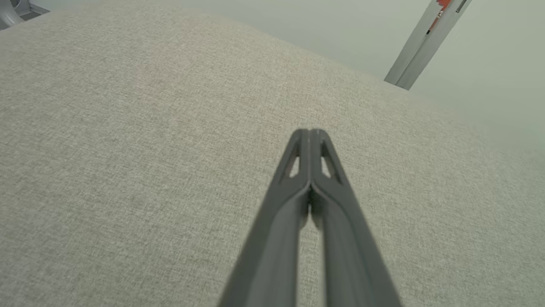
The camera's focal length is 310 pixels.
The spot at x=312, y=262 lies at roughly 19.8 cm from the camera.
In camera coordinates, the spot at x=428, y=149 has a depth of 32.2 cm.
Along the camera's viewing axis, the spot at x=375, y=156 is 28.4 cm out.
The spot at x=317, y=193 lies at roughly 7.7 cm from the camera.
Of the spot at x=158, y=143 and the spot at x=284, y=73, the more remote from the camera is the spot at x=284, y=73.
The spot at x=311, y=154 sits 8.7 cm from the camera.
